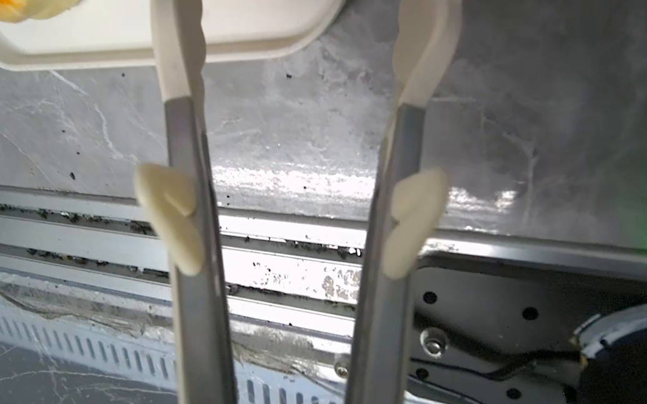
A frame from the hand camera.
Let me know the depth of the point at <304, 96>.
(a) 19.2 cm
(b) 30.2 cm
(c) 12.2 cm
a
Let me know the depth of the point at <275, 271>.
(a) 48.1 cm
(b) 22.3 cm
b
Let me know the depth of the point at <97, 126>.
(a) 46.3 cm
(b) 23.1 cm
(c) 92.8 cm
b
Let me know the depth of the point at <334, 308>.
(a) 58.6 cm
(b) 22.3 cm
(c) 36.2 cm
b
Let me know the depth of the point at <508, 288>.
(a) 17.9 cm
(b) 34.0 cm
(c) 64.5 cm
a
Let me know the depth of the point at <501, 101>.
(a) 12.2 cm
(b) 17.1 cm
b
